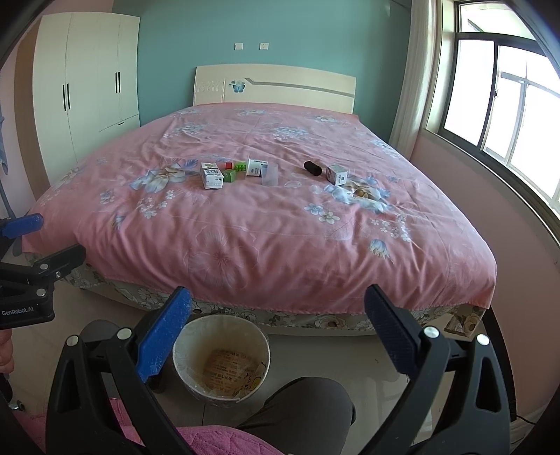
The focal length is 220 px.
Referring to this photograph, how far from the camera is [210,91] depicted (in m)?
1.967

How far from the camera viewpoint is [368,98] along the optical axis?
1981 millimetres

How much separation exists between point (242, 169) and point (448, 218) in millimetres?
708

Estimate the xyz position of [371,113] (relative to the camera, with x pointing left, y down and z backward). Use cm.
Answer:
(-110.5, -135.5, -208.9)

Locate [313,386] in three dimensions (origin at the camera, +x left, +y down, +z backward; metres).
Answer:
(-0.062, 0.273, -0.296)

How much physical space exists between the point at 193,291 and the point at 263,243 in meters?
0.197

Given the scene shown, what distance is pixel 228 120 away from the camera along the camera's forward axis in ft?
4.412

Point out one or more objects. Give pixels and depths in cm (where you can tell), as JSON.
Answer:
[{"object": "lined waste bin", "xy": [221, 361], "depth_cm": 65.5}, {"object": "clear plastic cup", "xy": [270, 175]}, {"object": "black cylinder", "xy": [312, 169], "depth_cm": 67.0}, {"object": "small white box", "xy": [337, 174], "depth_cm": 60.8}, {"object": "window", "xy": [508, 98]}, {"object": "white carton", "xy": [211, 176], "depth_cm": 53.6}]

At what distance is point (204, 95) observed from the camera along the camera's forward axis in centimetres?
198.7

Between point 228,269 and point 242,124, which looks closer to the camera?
point 228,269

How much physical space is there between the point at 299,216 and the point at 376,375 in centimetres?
73.0

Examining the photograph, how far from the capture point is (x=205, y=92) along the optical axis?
1.965 metres

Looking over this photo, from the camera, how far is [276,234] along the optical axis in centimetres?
43.8

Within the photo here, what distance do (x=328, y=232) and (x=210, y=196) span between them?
299 millimetres

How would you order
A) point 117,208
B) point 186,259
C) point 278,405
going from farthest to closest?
point 117,208 > point 186,259 > point 278,405

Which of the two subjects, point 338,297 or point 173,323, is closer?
point 173,323

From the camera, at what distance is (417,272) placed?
41.2cm

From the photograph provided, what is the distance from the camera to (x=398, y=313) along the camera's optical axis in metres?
0.079
